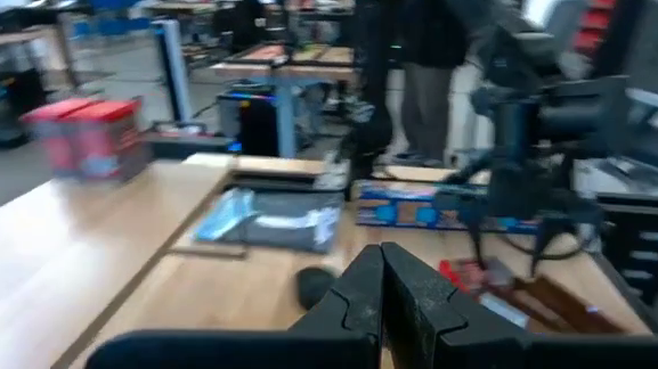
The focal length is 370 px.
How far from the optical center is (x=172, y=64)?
3.197 metres

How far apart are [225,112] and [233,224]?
2.036 meters

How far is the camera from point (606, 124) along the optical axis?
0.331m

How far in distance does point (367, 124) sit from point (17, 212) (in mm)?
464

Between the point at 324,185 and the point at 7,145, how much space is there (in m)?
3.453

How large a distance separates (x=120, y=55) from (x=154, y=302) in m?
4.493

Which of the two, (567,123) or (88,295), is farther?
(567,123)

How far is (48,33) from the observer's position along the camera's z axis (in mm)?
3361

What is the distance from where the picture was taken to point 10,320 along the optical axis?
250mm

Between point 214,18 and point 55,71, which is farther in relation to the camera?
point 214,18

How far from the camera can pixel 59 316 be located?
0.830 feet

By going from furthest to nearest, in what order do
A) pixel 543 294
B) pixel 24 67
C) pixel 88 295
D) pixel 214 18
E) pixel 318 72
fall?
pixel 214 18, pixel 24 67, pixel 318 72, pixel 543 294, pixel 88 295

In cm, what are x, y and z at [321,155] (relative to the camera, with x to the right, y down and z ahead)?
(-5.7, -21.3, 275.0)

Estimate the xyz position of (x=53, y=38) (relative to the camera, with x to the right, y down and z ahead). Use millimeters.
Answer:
(-2477, -1315, 3425)

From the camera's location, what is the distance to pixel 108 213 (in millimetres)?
373

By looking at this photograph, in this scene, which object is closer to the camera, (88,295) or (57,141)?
(88,295)

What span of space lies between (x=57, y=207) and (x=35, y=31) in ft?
12.504

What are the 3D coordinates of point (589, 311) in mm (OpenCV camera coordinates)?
(222, 109, 300)

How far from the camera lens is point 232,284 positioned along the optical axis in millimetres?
494

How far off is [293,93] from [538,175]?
209.7 centimetres

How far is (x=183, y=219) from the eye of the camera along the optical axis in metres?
0.367

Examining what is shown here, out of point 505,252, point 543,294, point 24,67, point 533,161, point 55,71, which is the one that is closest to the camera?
point 543,294

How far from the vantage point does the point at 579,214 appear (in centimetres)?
38.1
